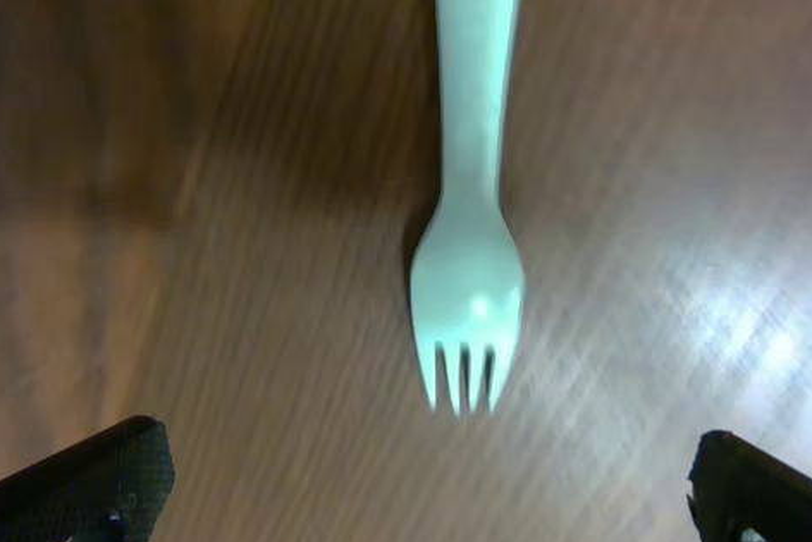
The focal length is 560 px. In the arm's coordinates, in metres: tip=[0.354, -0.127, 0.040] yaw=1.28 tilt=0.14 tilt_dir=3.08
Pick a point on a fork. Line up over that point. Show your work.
Fork: at (468, 269)
Where the gripper would land: (433, 354)
Gap right in the picture: about 0.008 m
Gap up in the picture: about 0.023 m
Picture right, in the arm's axes = (cos(yaw), sin(yaw)) = (cos(1.28), sin(1.28)) = (0.287, 0.958)
Picture up, in the arm's axes = (-sin(yaw), cos(yaw)) = (-0.958, 0.287)
Move = gap right * picture right + gap up * picture up = 0.008 * (0.287, 0.958) + 0.023 * (-0.958, 0.287) = (-0.020, 0.014) m
Goal = tip + move = (0.354, -0.127) + (-0.020, 0.014) = (0.334, -0.113) m
Distance to move = sqrt((-0.020)^2 + 0.014^2) = 0.024 m
Lined up before moving (within 0.02 m)? 0.024 >= 0.02, so no
